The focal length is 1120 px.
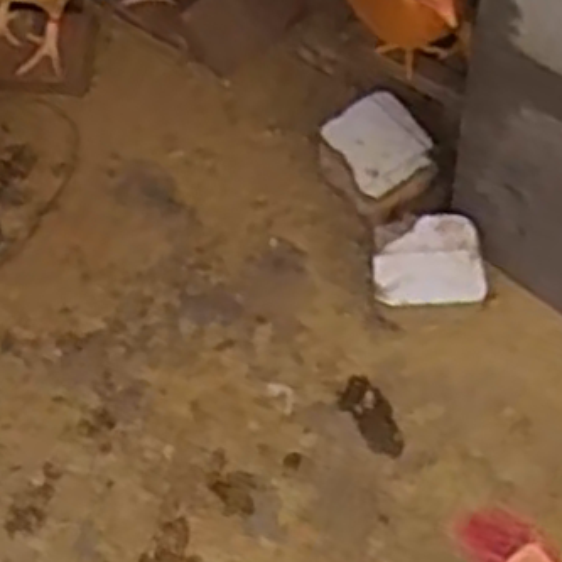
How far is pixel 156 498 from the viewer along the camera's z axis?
4.451ft

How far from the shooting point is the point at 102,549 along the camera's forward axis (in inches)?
52.37

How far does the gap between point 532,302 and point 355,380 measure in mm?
247

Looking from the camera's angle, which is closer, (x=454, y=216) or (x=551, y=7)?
(x=551, y=7)

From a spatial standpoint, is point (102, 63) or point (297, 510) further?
point (102, 63)

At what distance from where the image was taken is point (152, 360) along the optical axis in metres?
1.458

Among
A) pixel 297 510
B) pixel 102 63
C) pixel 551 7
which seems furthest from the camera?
pixel 102 63

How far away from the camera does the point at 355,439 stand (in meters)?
1.379

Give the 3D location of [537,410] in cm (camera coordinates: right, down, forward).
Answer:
(31.2, 15.8, 137.0)

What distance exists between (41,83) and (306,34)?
408mm

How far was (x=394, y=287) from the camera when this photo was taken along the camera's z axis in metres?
1.415

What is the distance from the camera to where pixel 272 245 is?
1530 millimetres

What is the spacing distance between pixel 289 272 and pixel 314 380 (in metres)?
0.166

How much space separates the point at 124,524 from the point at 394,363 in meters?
0.392

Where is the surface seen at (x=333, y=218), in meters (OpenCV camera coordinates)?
(0.072, -0.086, 1.553)

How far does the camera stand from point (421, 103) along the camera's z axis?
1574 millimetres

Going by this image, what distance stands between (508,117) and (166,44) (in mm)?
681

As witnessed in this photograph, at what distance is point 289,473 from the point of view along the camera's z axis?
4.485 feet

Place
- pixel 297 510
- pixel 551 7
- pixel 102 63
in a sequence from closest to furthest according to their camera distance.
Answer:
pixel 551 7
pixel 297 510
pixel 102 63

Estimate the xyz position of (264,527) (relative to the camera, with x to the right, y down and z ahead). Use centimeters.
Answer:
(-2.1, 29.6, 133.8)

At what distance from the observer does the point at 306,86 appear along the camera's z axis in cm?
166.8

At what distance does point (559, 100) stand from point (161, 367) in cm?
60.9
